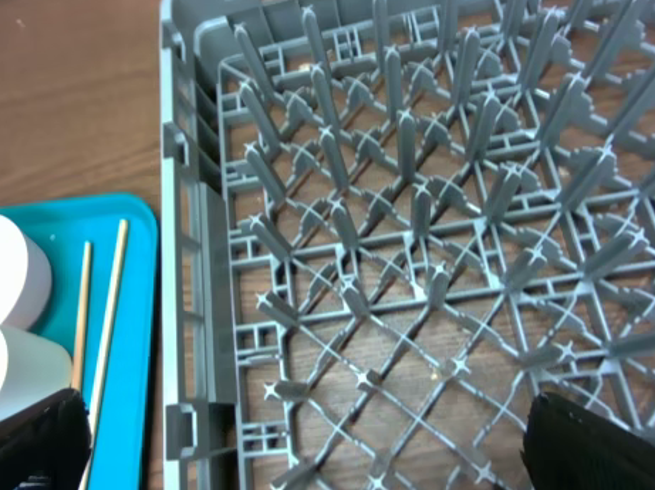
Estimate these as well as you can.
Q: Is the grey dish rack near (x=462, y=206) leftward or rightward of the gripper? Return JSON.
A: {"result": "right"}
Q: How far in the gripper's pointing direction does the grey dish rack lie beyond the fingertips? Give it in cm. Return JSON.
A: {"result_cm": 26}
